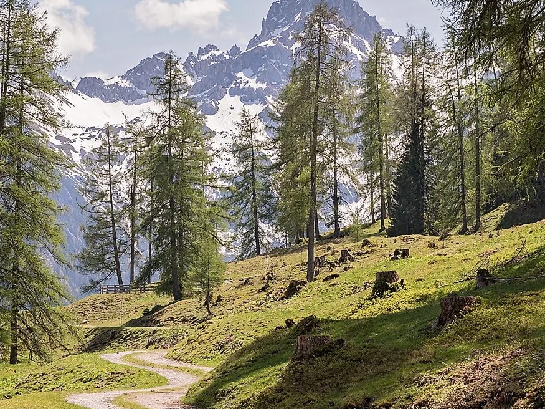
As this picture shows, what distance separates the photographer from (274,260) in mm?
70391

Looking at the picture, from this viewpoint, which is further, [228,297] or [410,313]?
[228,297]

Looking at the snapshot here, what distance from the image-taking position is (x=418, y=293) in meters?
30.1

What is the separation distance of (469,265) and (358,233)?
31459 millimetres

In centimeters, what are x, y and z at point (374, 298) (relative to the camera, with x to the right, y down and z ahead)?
(468, 431, 3183)

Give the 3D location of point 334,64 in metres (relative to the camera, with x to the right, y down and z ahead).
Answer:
(4.29, -9.43, 48.20)

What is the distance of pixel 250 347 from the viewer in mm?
31266

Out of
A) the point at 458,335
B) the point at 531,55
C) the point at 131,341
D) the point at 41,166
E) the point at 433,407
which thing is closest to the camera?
the point at 433,407

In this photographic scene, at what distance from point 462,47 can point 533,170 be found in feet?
17.7

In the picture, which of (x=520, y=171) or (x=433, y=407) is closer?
(x=433, y=407)

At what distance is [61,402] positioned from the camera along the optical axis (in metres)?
28.0

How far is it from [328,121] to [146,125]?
32.6m

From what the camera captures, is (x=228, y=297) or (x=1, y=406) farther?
(x=228, y=297)

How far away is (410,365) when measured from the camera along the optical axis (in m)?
21.6

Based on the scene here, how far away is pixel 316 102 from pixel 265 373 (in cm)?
2498

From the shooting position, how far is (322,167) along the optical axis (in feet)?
164

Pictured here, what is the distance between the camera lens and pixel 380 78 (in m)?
72.4

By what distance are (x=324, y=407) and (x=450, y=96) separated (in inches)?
1806

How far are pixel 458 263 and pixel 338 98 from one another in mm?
17121

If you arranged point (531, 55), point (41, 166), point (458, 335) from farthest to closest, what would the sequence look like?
point (41, 166), point (531, 55), point (458, 335)

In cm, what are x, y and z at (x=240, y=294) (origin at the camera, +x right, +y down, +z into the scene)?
(-244, 700, 5461)

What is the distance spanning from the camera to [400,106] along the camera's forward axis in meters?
77.5

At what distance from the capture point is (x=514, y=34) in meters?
24.7
